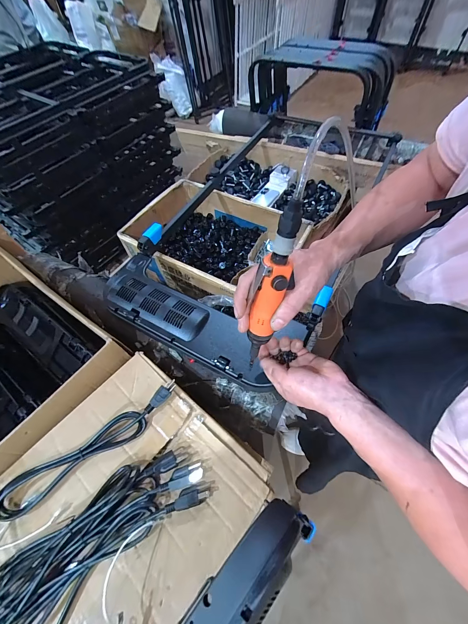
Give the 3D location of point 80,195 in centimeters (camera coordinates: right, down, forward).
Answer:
(-86.0, -65.3, 142.5)

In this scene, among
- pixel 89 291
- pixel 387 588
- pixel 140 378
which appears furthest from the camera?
pixel 387 588

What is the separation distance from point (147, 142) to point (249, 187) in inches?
44.79

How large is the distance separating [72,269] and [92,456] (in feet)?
1.714

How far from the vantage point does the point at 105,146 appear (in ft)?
4.584

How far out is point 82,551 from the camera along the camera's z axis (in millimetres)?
368

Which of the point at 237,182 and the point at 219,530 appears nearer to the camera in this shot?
the point at 219,530

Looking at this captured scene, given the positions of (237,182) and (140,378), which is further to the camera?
(237,182)

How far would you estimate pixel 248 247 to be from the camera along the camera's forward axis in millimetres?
895

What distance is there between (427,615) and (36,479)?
1.412 metres

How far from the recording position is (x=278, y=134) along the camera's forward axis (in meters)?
1.079

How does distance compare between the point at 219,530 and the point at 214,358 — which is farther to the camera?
the point at 214,358

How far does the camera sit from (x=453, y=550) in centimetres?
26.1

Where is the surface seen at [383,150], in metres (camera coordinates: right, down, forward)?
(0.546, -0.590, 0.931)

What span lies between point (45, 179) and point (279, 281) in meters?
1.456

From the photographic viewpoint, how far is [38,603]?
338 millimetres

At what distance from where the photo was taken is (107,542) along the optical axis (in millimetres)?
364

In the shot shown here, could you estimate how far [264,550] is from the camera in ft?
0.842

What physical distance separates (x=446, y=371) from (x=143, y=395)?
17.64 inches

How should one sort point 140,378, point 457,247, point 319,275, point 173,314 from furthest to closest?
point 173,314, point 140,378, point 319,275, point 457,247

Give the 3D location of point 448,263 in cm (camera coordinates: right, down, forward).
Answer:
(21.8, -4.9, 25.9)

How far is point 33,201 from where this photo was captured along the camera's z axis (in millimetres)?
1218

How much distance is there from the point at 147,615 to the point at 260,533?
0.219 meters
